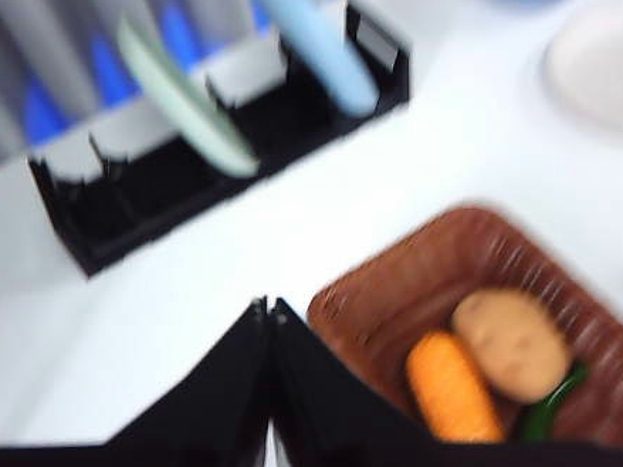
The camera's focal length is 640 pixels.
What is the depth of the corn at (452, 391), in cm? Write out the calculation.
Actual size ~ 5.1 cm
Edges: (419, 407), (482, 378)
Apparent size = sqrt((482 - 419)**2 + (407 - 378)**2) = 69 px
Distance = focal length * actual size / apparent size = 640 * 5.1 / 69 = 47.3 cm
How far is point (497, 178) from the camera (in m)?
0.652
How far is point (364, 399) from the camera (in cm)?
8.9
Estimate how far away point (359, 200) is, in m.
0.664
